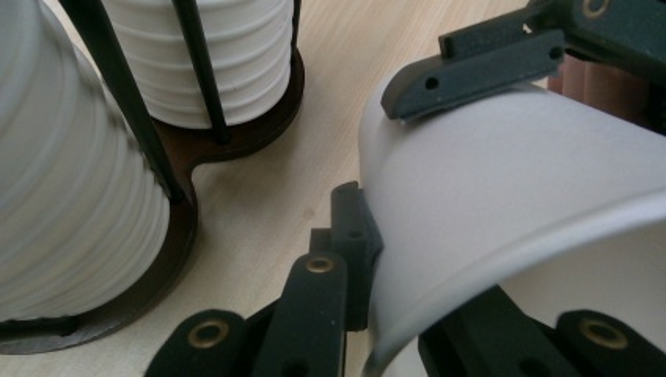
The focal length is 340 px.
From this vantage point, how far off is the cup wall seen at <534, 173> (cm)? Tell me briefly.
It's about 6 centimeters away.
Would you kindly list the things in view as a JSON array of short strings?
["black gripper fingers", "smooth white cup-like object", "two ribbed white containers", "dark holder with upright bars", "pale wood-look surface"]
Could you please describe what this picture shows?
A dark jointed gripper is by a smooth white cup-like object tipped on its side, next to two ribbed white containers in a dark holder on a pale wood-look surface.
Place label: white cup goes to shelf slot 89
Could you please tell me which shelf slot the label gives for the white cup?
Shelf slot 89
For the spot at <241, 74> and the spot at <11, 134>, whose distance to the camera is larger? Tell me briefly.
Probably the spot at <241, 74>.
I want to know how far the cup wall seen at <534, 173> is from the spot at <241, 73>. (Unit: cm) Tell me briefly.
About 12 centimeters, straight-line.
